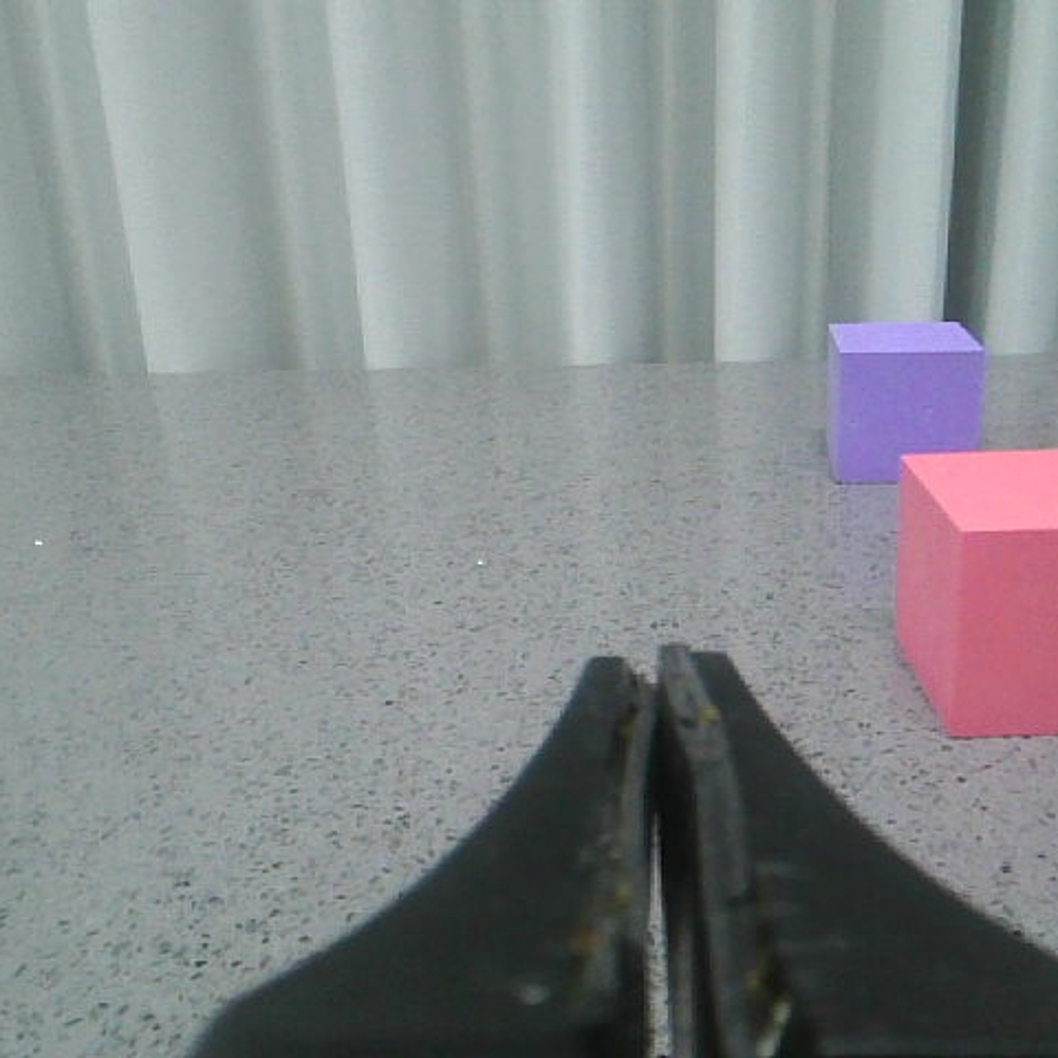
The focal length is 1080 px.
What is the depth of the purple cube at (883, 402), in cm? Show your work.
True size ≈ 6.4 cm
Edges: (829, 402), (981, 402)
Size in pixels = 981 - 829 = 152 px
Depth = focal length × true size / size in pixels = 1080 × 6.4 / 152 = 45.5 cm
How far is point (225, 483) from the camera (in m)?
0.502
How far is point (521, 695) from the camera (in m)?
0.316
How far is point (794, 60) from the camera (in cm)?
65.4
